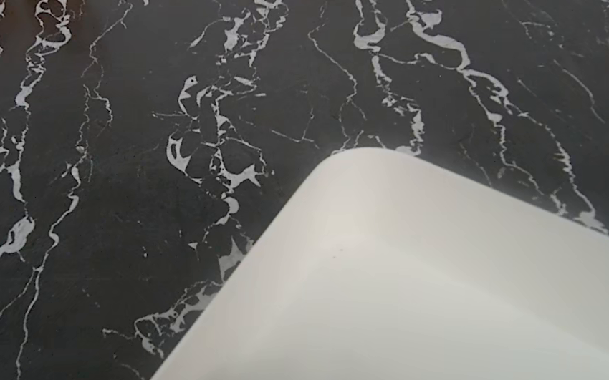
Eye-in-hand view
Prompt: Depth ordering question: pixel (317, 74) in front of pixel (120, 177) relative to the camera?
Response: no

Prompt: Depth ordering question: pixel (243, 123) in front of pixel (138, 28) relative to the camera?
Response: yes

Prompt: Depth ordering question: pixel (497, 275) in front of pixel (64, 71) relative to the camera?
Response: yes

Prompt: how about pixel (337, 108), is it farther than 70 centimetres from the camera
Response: no

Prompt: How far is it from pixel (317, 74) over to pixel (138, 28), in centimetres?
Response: ~13.5 centimetres

